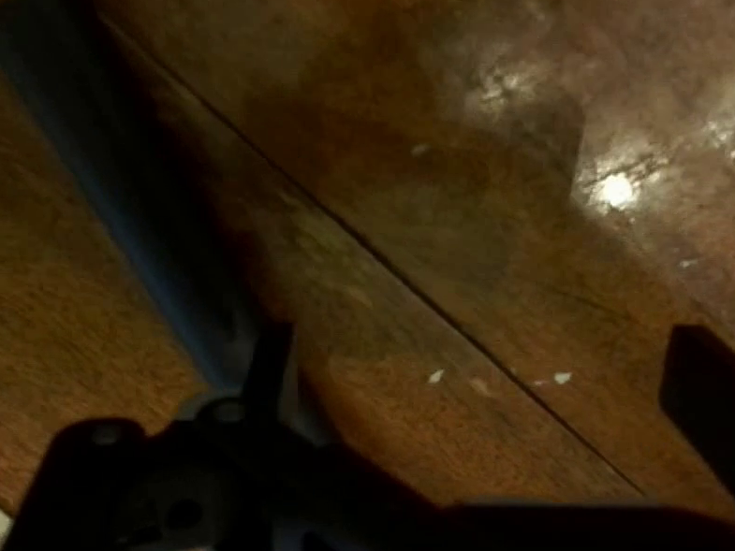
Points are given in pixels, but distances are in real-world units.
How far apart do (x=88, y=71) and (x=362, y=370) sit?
0.374 feet

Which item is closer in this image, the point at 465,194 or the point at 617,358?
the point at 465,194

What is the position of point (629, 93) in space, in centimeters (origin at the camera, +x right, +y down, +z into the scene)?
(6.8, -4.7, 18.0)

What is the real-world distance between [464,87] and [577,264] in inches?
2.45

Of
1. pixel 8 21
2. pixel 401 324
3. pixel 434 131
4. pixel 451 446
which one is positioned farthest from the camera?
pixel 451 446

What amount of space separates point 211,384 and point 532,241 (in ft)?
0.332

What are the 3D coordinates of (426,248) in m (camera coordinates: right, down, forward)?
(0.017, -0.008, 0.196)

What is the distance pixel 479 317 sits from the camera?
0.679ft

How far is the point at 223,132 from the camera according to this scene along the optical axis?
0.588 ft

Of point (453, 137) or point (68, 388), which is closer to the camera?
point (453, 137)

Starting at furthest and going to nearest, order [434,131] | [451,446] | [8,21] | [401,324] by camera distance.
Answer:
[451,446]
[401,324]
[434,131]
[8,21]

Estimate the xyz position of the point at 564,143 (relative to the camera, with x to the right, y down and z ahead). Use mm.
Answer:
(52, -35, 185)

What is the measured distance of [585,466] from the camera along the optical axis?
0.767 ft

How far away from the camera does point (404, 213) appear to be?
0.192m

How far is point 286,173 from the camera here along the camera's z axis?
0.607ft

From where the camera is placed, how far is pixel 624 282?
8.04 inches

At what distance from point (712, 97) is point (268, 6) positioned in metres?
0.117

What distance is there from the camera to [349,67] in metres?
0.174

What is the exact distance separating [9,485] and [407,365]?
0.139 metres

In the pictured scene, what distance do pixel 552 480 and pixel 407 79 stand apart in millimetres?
144

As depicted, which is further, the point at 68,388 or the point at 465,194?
the point at 68,388

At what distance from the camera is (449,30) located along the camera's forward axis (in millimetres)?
171

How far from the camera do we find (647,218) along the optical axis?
0.196 m
